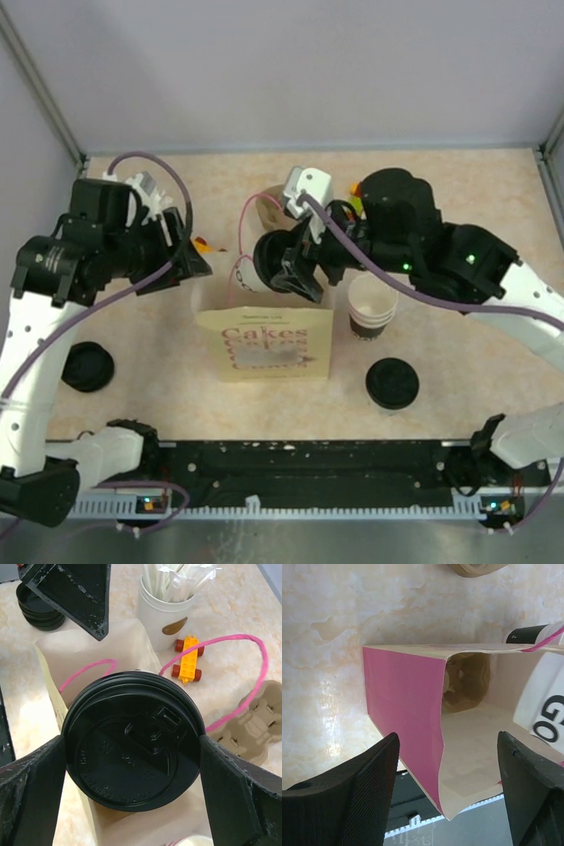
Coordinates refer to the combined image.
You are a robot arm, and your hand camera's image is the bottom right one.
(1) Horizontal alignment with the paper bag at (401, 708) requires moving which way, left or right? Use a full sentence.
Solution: To bring the tool in line with the paper bag at (401, 708), nudge it left.
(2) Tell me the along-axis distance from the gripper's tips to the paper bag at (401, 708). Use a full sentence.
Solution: The fingertips would draw level with the paper bag at (401, 708) after a forward move of 2.2 inches.
